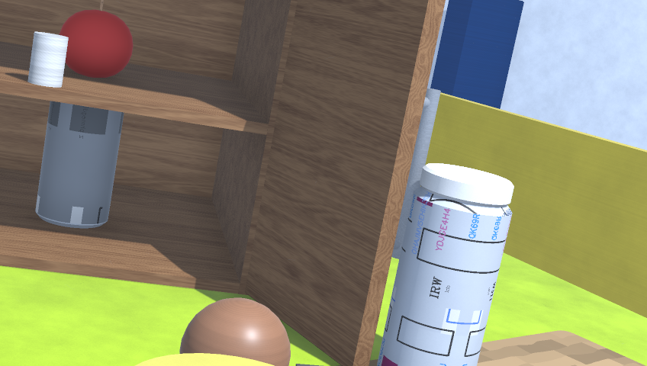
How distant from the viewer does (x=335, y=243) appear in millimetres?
680

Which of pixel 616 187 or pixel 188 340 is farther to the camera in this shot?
pixel 616 187

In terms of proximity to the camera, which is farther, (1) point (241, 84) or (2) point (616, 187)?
(2) point (616, 187)

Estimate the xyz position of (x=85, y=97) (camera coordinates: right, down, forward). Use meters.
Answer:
(-0.184, -0.066, 0.728)

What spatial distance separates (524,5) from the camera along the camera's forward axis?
10.648ft

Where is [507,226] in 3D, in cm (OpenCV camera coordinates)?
(12.4, 3.0, 63.5)

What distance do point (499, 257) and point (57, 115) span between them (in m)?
0.421

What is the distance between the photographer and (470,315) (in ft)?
2.068

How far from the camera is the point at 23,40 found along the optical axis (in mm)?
1002

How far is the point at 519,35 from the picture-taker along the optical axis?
10.695 feet

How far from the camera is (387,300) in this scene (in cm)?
85.1

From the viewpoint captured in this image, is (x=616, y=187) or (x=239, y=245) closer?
(x=239, y=245)

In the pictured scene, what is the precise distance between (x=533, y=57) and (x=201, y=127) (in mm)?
2367

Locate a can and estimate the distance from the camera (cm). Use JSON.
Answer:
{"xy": [78, 165], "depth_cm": 83.8}

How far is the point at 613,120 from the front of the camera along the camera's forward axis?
3.082m

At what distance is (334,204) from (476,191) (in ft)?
0.379

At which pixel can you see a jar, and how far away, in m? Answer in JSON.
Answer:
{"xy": [447, 268], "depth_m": 0.621}

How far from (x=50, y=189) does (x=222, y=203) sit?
0.629ft

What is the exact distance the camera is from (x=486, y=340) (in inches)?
31.15
